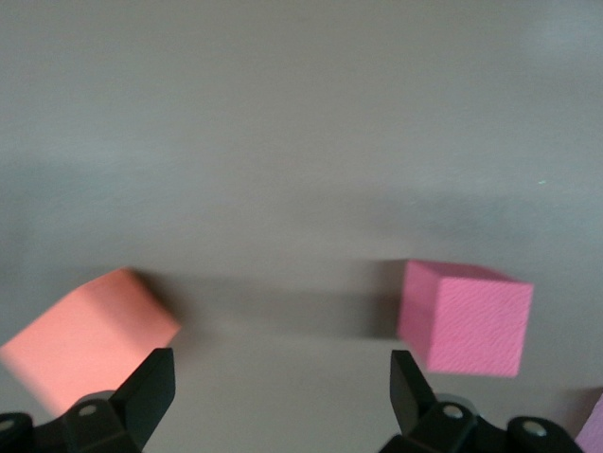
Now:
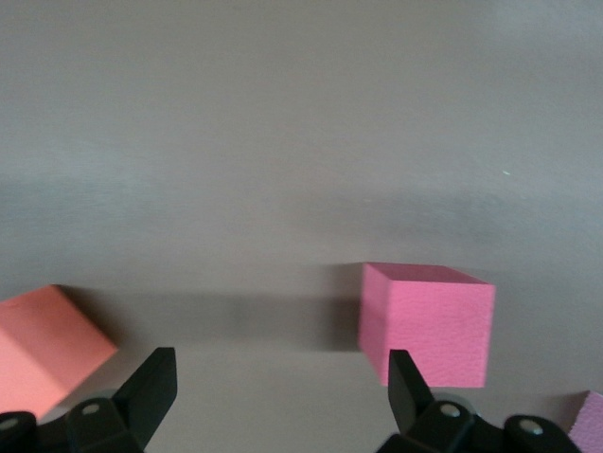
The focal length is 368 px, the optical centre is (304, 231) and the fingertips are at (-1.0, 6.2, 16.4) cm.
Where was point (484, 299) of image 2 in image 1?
[522, 297]
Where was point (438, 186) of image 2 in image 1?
[479, 191]
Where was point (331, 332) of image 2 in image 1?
[375, 322]
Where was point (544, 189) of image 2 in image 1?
[578, 198]
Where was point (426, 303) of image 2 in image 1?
[468, 299]
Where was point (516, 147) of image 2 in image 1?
[553, 158]
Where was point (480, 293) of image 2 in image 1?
[519, 291]
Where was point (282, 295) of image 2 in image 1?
[330, 286]
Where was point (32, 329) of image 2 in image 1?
[117, 306]
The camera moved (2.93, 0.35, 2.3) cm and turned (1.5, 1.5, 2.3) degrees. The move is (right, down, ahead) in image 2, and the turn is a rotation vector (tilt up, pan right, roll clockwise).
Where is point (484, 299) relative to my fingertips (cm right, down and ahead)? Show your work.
Match in image 1: (522, 297)
Lens distortion: small
Corrected for the turn = (522, 297) rotated by (-1.5, -1.5, -2.3) degrees = (513, 297)
Parallax in x = 513 - 484 = 29 px
Pixels from centre = 513 - 304 = 209 px
Depth = (focal length · move right - pixels from centre · move ahead) / parallax = (368 · 2.93 - 209 · 2.3) / 29 = (1078.24 - 480.7) / 29 = 597.54 / 29 = 20.6 cm
Right of the camera = (x - centre x) · depth / focal length = (484 - 304) · 20.6 / 368 = 10.1 cm
Down from the camera = (y - centre y) · depth / focal length = (299 - 231) · 20.6 / 368 = 3.8 cm
From the fingertips = (right, down, depth) - fingertips = (10.1, 3.8, 20.6) - (-1.0, 6.2, 16.4) = (11.1, -2.4, 4.2) cm
Would the fingertips close on that exact spot? no
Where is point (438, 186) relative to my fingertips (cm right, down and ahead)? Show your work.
Match in image 1: (479, 191)
Lens distortion: small
Corrected for the turn = (479, 191) rotated by (-1.5, -1.5, -2.3) degrees = (465, 194)
Parallax in x = 465 - 438 = 27 px
Pixels from centre = 465 - 304 = 161 px
Depth = (focal length · move right - pixels from centre · move ahead) / parallax = (368 · 2.93 - 161 · 2.3) / 27 = (1078.24 - 370.3) / 27 = 707.94 / 27 = 26.2 cm
Right of the camera = (x - centre x) · depth / focal length = (438 - 304) · 26.2 / 368 = 9.5 cm
Down from the camera = (y - centre y) · depth / focal length = (186 - 231) · 26.2 / 368 = -3.2 cm
From the fingertips = (right, down, depth) - fingertips = (9.5, -3.2, 26.2) - (-1.0, 6.2, 16.4) = (10.5, -9.4, 9.8) cm
Would the fingertips close on that exact spot? no
